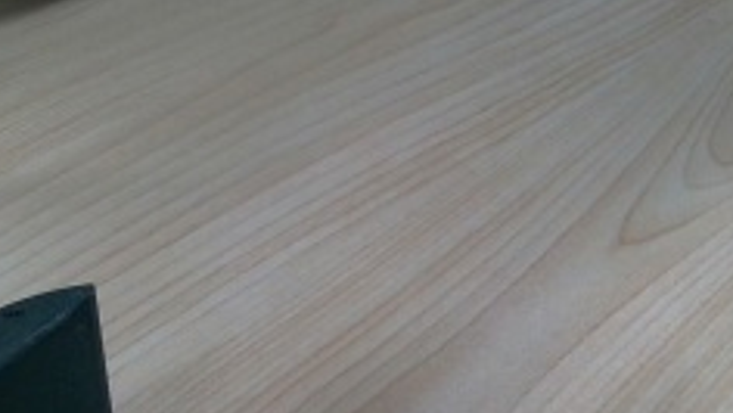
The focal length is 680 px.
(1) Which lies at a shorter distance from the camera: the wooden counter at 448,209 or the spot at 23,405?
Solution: the spot at 23,405
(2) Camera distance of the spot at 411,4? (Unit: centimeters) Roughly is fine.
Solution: about 30 centimeters
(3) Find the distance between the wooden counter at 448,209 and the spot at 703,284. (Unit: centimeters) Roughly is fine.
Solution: about 7 centimeters
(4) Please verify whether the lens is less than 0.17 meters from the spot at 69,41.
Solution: no
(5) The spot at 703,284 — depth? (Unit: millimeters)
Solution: about 187 millimeters
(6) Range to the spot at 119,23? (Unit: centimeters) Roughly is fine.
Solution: about 28 centimeters
